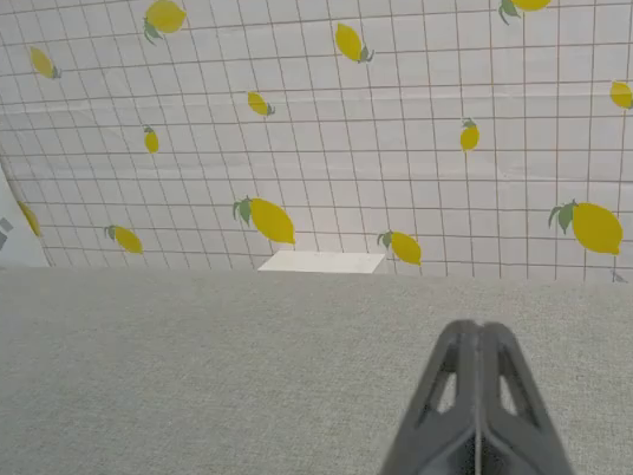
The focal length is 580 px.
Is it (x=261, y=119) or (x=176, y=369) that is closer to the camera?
(x=176, y=369)

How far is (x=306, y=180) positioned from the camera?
3.568 feet

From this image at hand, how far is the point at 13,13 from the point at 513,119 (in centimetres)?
90.6

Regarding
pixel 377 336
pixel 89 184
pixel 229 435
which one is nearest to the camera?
pixel 229 435

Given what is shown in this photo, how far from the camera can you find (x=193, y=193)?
3.962ft

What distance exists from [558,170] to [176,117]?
0.683 metres

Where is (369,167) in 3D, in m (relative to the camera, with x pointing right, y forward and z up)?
(0.092, 1.023, 0.120)

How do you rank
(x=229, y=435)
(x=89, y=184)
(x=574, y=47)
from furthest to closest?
(x=89, y=184) > (x=574, y=47) > (x=229, y=435)

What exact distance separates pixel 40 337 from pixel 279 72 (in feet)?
2.113

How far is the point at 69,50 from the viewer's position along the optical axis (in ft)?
3.866

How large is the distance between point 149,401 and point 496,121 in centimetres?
69.7

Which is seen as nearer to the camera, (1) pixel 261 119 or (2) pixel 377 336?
(2) pixel 377 336

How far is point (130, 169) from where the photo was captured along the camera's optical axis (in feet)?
4.084

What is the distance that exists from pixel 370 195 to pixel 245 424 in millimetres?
739

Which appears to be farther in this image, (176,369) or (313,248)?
(313,248)

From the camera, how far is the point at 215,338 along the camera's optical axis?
43.8 cm

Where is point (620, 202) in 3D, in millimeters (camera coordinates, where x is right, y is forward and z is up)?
(474, 849, 59)

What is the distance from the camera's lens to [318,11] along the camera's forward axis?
95.2 cm

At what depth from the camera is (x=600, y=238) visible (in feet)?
2.902

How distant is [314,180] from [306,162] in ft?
0.111

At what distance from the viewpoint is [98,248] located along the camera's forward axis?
1.379 meters

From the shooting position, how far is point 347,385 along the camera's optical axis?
1.152ft

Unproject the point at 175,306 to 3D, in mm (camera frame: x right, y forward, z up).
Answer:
(-110, 504, -57)
